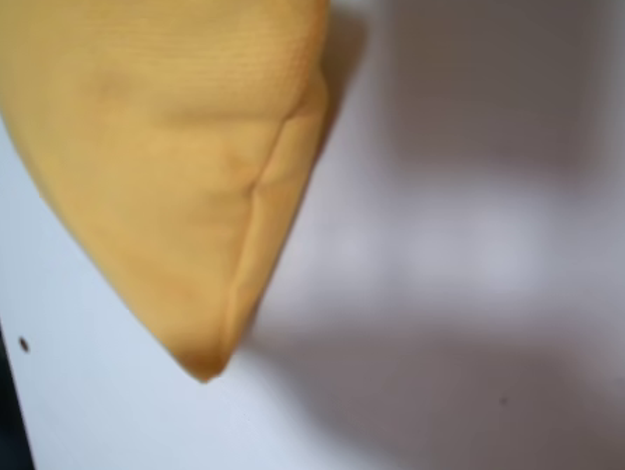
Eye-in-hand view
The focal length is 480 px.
Find the depth of pixel 543,281. [centimeters]
=> About 10.6 cm.
From where this photo was taken, how far away is pixel 589,444 (centimeters)?
=> About 10.9 cm.
Pixel 324,153 and pixel 74,431: how much farther off is the second one (centimeters)?
=> About 12.8 cm.
what depth is pixel 531,465 at
[centimeters]
=> About 11.8 cm.
Report the depth value at pixel 419,348. [centimeters]
=> About 12.6 cm.
Camera distance of pixel 513,183 (centimeters)?
=> About 10.5 cm.
How much is the distance from pixel 589,444 to pixel 543,281 (centimeters)?
=> About 4.0 cm.
